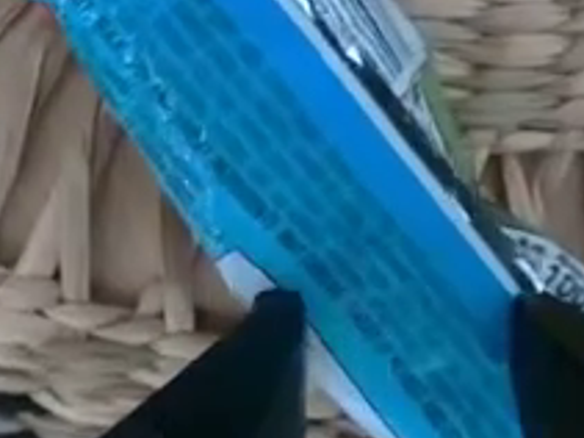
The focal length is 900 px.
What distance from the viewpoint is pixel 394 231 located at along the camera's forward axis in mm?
103

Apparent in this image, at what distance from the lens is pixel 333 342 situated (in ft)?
0.359

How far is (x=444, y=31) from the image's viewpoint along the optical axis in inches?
4.63

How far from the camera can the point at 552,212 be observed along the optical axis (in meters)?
0.126

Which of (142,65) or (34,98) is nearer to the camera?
(142,65)

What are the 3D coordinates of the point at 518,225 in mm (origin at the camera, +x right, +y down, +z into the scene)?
(29, 1, 113)

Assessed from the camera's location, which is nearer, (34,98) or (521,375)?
(521,375)

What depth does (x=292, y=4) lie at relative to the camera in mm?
95

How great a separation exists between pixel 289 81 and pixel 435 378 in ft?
0.132

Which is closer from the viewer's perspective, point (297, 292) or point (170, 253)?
point (297, 292)

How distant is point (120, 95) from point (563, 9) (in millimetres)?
59

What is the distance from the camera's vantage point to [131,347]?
0.132m

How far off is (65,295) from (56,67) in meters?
0.032

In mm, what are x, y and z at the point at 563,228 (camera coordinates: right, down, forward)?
(39, 1, 127)

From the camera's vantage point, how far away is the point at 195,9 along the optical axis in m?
0.096

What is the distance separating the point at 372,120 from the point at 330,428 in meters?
0.054

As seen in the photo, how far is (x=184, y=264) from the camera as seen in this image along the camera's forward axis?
13.0 centimetres
